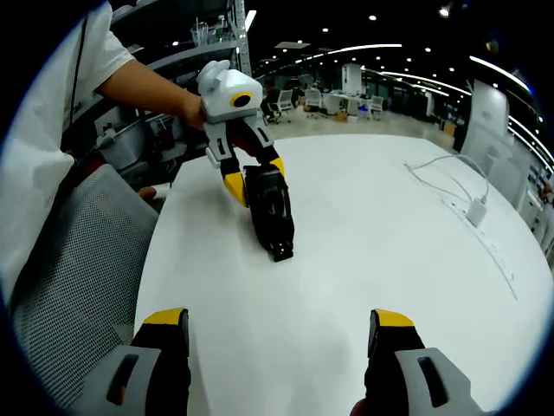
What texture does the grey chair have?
A fine mesh weave
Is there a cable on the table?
Yes, a white cable lies on the right side of the table.
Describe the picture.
A person holds a white, grey and yellow gripper grasping a black object over a white table in an office, with another gripper's two fingers in the foreground.
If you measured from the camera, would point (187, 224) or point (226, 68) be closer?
point (226, 68)
